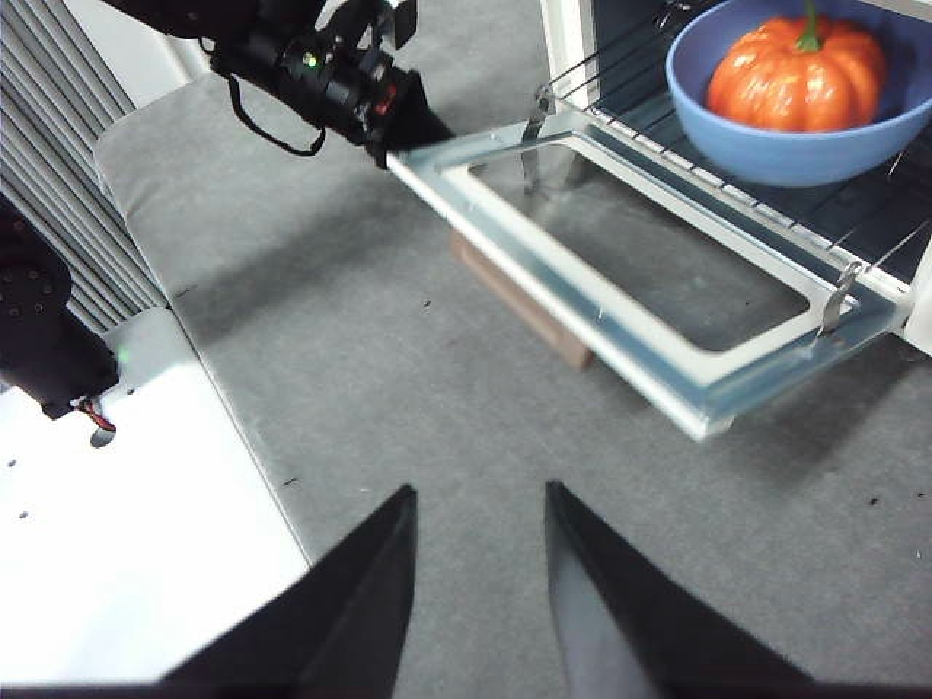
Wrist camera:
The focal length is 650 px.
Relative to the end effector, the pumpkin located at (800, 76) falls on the right.
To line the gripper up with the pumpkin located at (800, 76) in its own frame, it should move 156 mm right and 79 mm up.
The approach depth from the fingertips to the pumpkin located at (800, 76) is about 241 mm.
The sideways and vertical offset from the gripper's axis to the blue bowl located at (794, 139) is 139 mm right and 53 mm up.
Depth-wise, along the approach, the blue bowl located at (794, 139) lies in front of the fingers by 201 mm.
